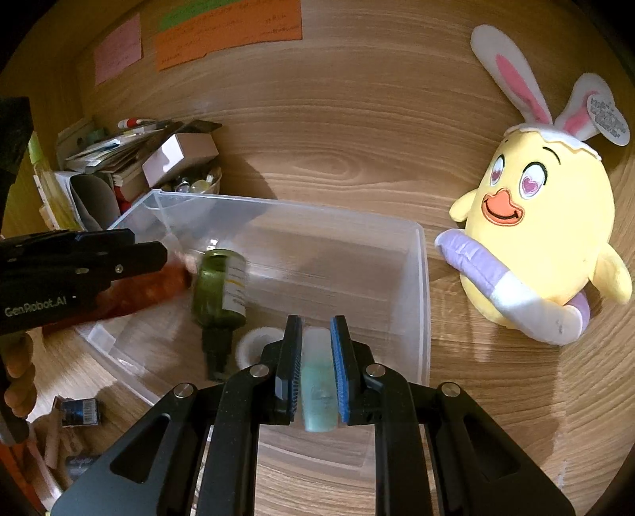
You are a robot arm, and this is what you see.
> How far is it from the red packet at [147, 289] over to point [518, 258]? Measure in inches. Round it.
10
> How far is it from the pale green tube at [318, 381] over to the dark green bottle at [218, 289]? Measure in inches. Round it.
4
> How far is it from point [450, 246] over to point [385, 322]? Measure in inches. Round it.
3
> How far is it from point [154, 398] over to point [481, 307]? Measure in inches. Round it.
11
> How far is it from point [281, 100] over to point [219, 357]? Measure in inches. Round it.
10
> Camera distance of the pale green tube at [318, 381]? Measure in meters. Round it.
0.10
